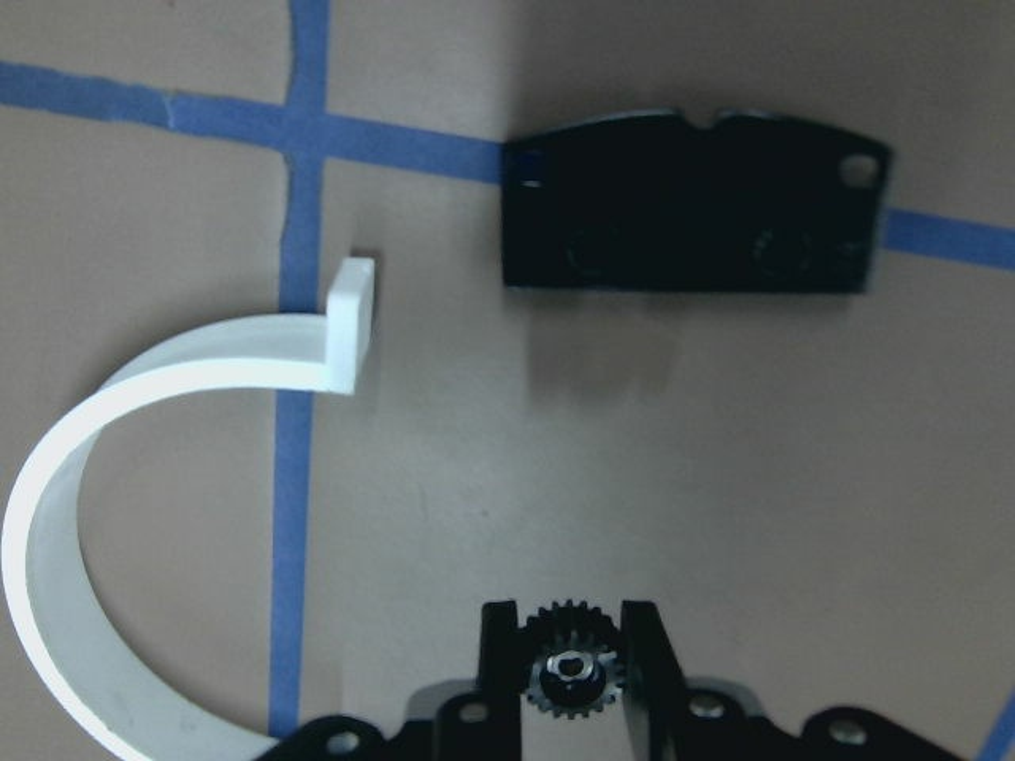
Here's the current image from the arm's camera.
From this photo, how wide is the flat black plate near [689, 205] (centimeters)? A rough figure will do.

It measures about 4 centimeters.

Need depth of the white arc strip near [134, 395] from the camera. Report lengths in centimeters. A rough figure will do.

Maybe 17 centimeters.

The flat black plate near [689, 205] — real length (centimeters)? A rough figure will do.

Probably 9 centimeters.

